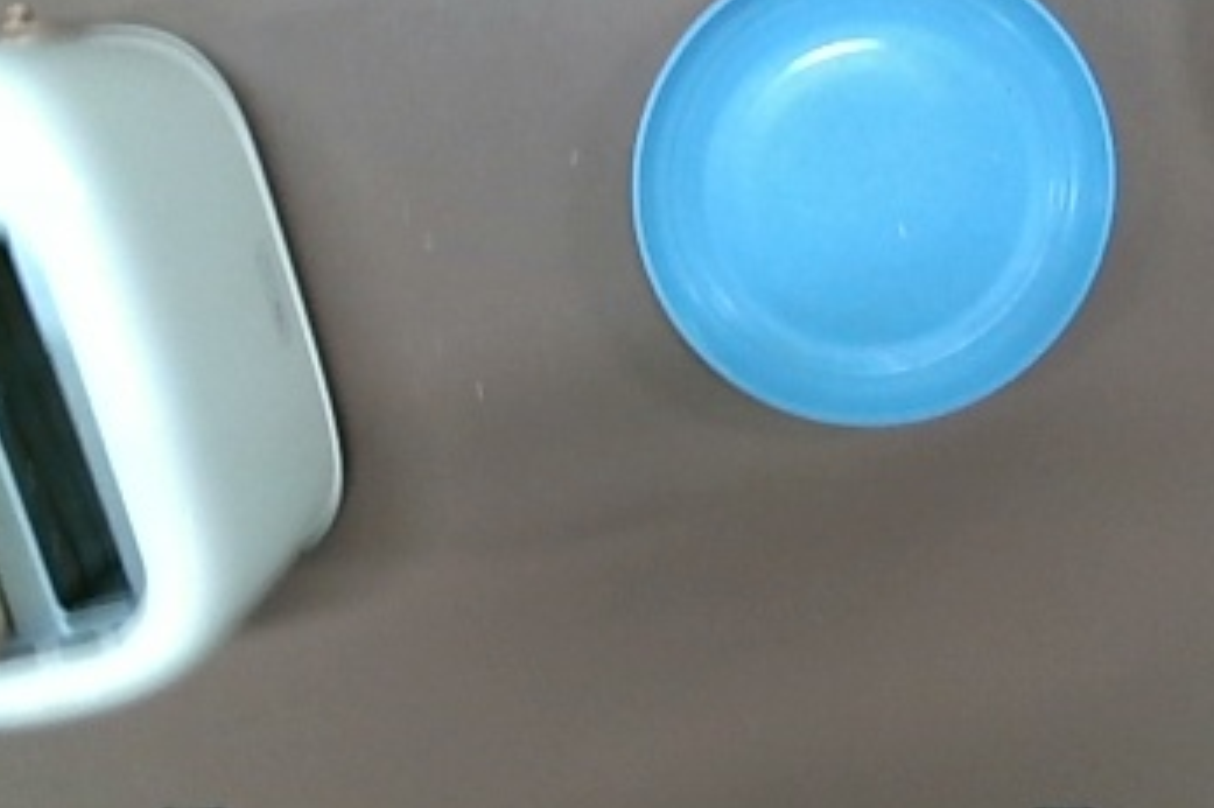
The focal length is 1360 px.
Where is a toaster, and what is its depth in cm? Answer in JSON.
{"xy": [36, 197], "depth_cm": 41.8}
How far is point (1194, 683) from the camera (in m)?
0.627
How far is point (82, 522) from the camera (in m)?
0.457
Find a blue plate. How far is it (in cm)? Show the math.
Position in the image: (876, 145)
Opposite edges: (634, 183), (1114, 183)
Apparent size = 1114 - 634 = 480 px
Physical size ~ 19.9 cm
Distance from the camera = focal length * physical size / apparent size = 1360 * 19.9 / 480 = 56.4 cm
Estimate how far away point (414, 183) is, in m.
0.578
